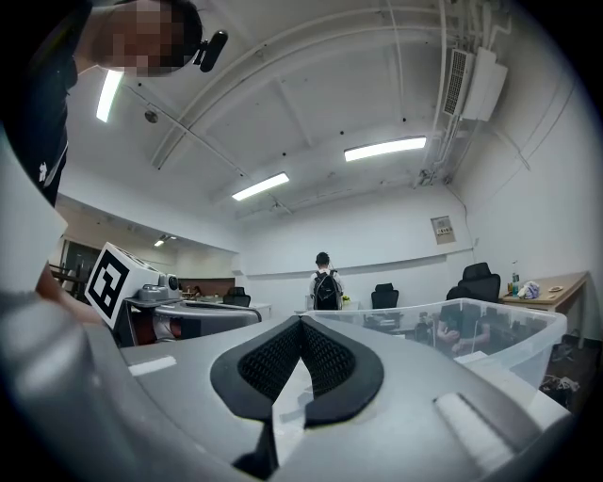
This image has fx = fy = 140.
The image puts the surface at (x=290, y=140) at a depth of 211 cm.
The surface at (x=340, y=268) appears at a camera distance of 302 cm.
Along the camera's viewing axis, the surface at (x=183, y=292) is 531 cm out.
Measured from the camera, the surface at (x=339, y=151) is 228 cm away.
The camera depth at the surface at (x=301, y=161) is 251 cm.
